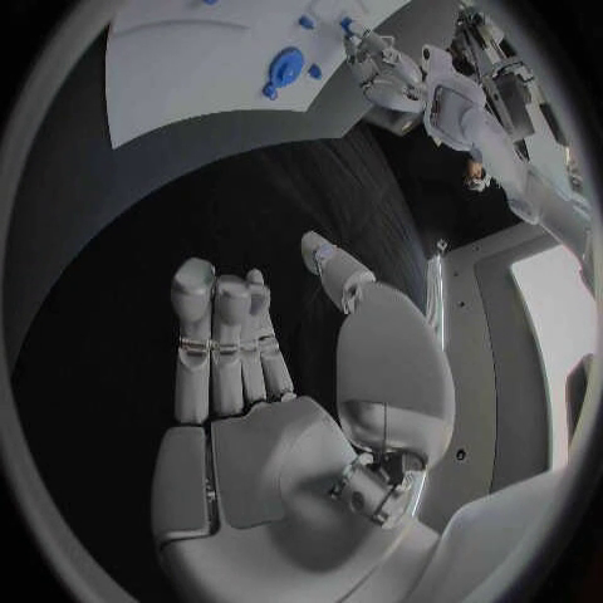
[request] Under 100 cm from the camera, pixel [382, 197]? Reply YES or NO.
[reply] NO
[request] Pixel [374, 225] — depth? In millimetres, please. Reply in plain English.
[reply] The estimated depth of pixel [374, 225] from the camera is 1398 mm.
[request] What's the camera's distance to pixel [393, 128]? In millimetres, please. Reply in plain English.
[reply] Relative to the camera, pixel [393, 128] sits at a depth of 1038 mm.
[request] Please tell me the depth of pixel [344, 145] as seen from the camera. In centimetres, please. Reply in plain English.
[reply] The depth of pixel [344, 145] is 130.7 cm.
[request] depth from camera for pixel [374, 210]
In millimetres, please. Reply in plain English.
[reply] Along the camera's viewing axis, pixel [374, 210] is 1465 mm out.
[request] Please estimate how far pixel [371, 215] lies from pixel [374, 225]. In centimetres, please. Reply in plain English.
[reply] Pixel [371, 215] and pixel [374, 225] are 8.2 cm apart.
